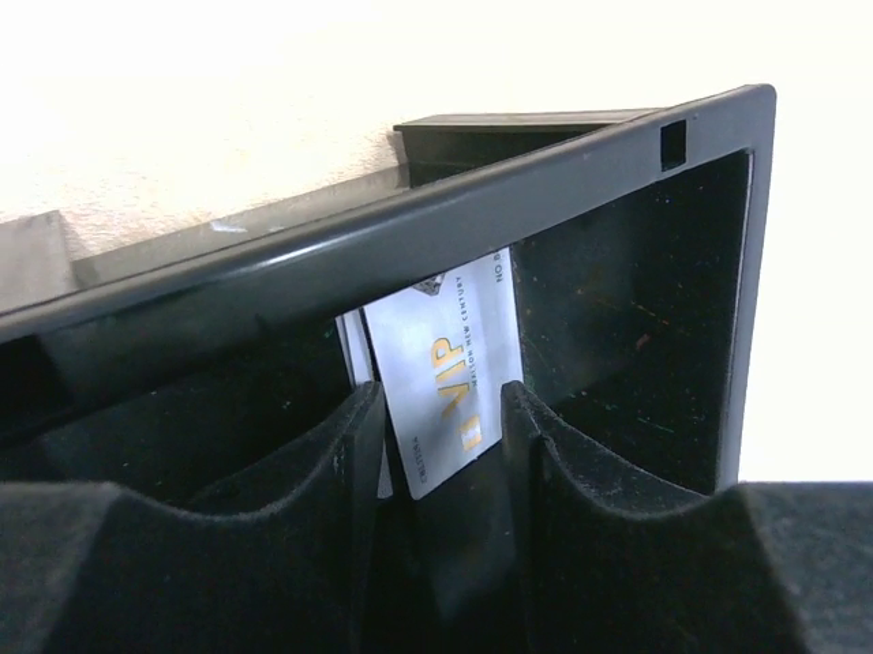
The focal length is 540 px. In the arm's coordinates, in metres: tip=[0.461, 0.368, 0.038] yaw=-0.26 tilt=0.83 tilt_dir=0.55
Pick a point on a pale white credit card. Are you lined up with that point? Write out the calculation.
Pale white credit card: at (444, 334)
Going straight down, the gripper lands at: (413, 375)
Offset right in the picture ≈ 0.012 m
Offset up in the picture ≈ 0.010 m
Picture right, in the arm's axes = (cos(yaw), sin(yaw)) = (cos(-0.26), sin(-0.26)) = (0.966, -0.257)
Picture up, in the arm's axes = (-sin(yaw), cos(yaw)) = (0.257, 0.966)
Move = offset right · picture right + offset up · picture up = 0.012 · (0.966, -0.257) + 0.010 · (0.257, 0.966) = (0.014, 0.007) m
Goal = tip + move = (0.461, 0.368) + (0.014, 0.007) = (0.475, 0.375) m
Length of the move = √(0.014² + 0.007²) = 0.016 m
Lined up (within 0.02 m)? 0.016 < 0.02, so yes
